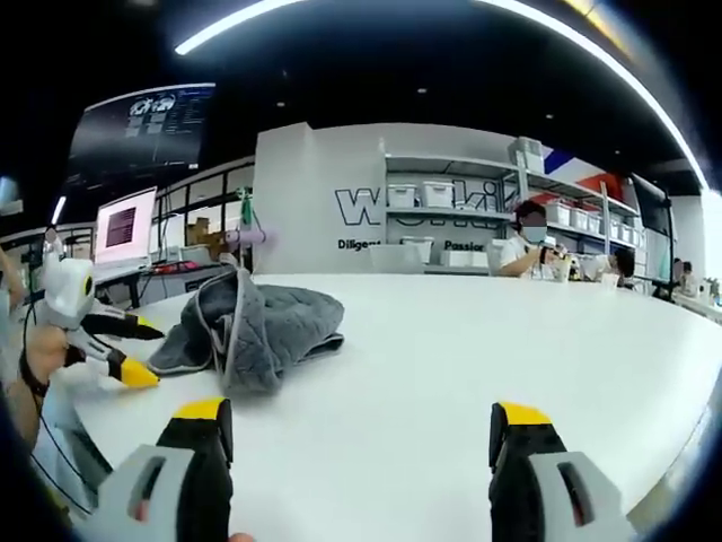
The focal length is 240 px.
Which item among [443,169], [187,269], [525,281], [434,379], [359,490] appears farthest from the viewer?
[443,169]

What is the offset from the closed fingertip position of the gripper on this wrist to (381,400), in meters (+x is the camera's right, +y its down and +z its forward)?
(0.007, 0.051, 0.084)

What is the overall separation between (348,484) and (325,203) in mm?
2935

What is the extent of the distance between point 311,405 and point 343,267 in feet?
8.97

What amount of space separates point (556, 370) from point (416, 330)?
0.811 ft

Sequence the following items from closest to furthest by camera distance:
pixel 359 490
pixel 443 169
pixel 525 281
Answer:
pixel 359 490, pixel 525 281, pixel 443 169

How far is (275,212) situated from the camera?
9.142 ft

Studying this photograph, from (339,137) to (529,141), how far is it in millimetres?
2356

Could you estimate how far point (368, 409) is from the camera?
0.20 m

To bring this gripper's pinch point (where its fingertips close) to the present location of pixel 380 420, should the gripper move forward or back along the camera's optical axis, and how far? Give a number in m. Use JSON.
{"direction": "forward", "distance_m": 0.054}

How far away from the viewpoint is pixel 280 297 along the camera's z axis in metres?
0.31

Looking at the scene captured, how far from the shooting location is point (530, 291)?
28.31 inches

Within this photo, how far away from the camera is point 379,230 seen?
2.78m

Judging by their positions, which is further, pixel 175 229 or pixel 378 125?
pixel 175 229

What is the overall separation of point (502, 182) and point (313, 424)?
3.24m

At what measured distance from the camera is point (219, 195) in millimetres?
3322

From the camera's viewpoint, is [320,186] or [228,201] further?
[228,201]

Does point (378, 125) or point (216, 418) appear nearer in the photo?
point (216, 418)

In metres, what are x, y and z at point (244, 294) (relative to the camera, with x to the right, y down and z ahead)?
(-0.118, 0.004, 0.217)

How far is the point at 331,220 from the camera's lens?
2802 millimetres

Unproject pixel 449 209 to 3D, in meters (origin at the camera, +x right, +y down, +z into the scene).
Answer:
(0.800, -0.739, 1.990)

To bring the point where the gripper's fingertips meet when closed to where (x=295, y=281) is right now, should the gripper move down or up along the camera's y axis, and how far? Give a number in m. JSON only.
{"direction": "up", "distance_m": 0.091}

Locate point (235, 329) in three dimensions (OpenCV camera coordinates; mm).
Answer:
(-109, 34, 181)

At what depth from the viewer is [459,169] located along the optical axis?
229.7 cm

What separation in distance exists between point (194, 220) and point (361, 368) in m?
4.68

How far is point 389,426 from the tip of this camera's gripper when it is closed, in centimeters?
7.5

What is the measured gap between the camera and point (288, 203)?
2.77 meters
